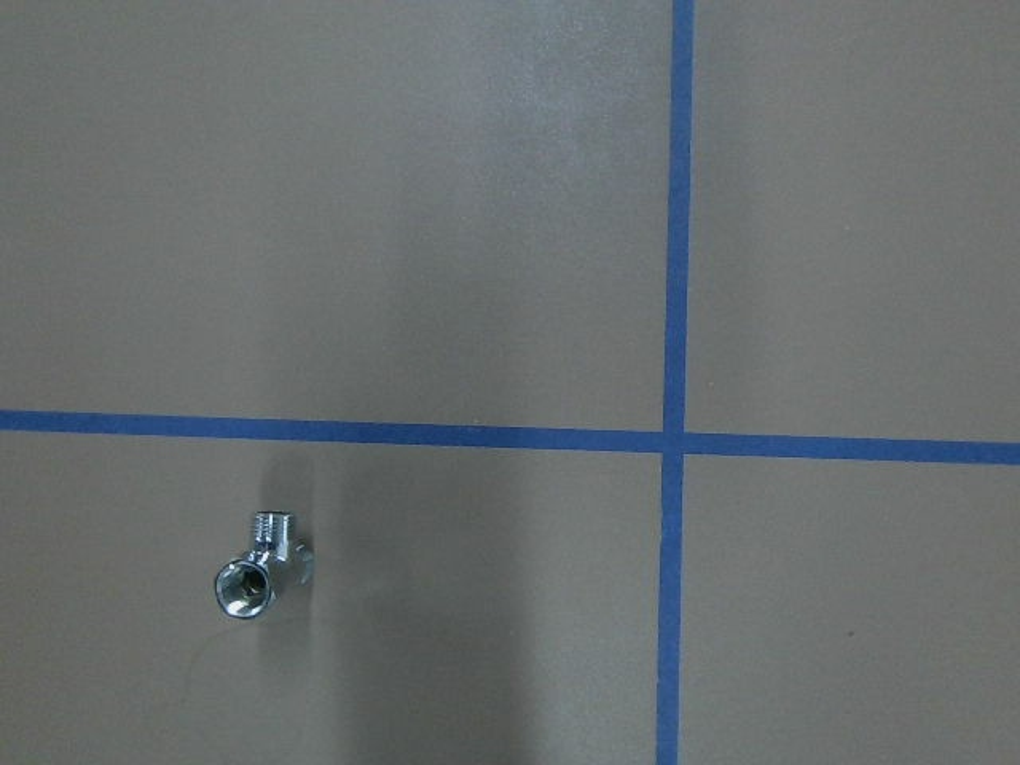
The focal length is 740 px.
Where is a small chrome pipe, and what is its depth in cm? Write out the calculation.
Location: (278, 564)
Edge pixels: (216, 592), (295, 539)
Apparent size = sqrt((295 - 216)^2 + (592 - 539)^2) = 95 px
Real size: about 4.1 cm
Distance = focal length * real size / apparent size = 740 * 4.1 / 95 = 31.9 cm
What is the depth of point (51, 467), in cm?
36.7
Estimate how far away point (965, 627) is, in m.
0.34
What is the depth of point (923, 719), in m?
0.34
